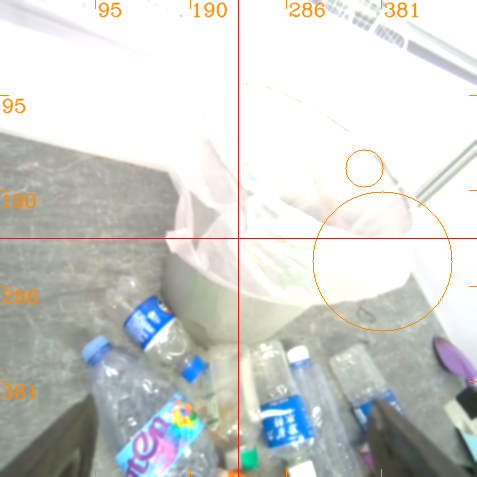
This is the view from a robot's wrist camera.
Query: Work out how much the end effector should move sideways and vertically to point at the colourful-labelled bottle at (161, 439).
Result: 0.064 m left, 0.225 m down
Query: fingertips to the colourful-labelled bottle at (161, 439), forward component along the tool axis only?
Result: 0.140 m
